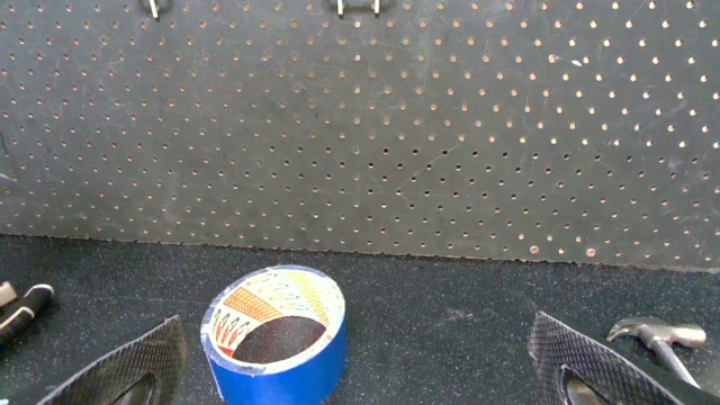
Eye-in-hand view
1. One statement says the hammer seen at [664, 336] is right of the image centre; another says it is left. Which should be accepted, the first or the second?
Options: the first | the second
the first
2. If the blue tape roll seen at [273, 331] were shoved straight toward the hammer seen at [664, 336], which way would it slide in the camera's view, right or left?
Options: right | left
right
